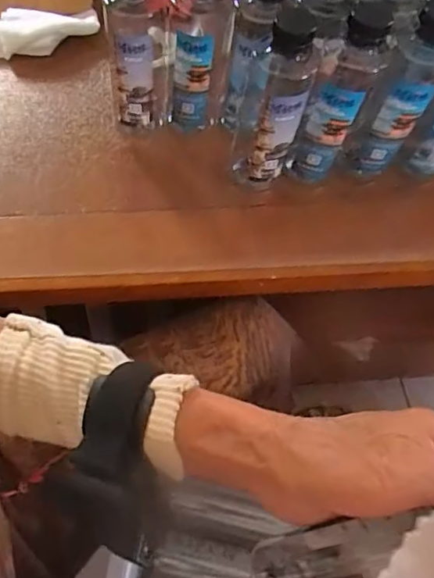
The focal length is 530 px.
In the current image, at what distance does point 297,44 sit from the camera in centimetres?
38.4

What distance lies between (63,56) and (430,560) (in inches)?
23.30

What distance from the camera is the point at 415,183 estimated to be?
54.4 cm

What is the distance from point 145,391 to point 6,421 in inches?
3.69

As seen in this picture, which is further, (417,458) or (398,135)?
(398,135)

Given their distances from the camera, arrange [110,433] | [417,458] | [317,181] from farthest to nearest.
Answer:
[317,181]
[110,433]
[417,458]

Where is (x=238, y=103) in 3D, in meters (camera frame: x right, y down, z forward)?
(0.020, -0.184, 0.507)

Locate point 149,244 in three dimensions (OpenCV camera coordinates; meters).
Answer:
(-0.066, -0.044, 0.500)

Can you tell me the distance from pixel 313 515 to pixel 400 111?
1.111 feet

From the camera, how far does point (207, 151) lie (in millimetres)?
549

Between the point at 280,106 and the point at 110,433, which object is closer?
the point at 110,433

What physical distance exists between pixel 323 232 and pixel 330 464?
1.039 feet

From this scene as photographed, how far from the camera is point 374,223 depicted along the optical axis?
541 millimetres

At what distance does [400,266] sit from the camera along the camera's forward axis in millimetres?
509

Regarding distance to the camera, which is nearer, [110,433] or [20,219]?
[110,433]

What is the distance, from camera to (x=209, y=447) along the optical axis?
0.28 metres

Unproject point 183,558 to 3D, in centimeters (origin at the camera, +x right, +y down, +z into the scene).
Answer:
(-3.7, 25.6, 55.5)

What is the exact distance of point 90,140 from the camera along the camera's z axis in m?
0.53

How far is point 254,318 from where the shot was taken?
50.9 centimetres

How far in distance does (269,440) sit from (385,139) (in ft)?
1.10

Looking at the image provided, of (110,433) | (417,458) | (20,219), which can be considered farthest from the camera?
(20,219)

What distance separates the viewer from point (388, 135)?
0.49 m

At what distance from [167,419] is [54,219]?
0.28 metres
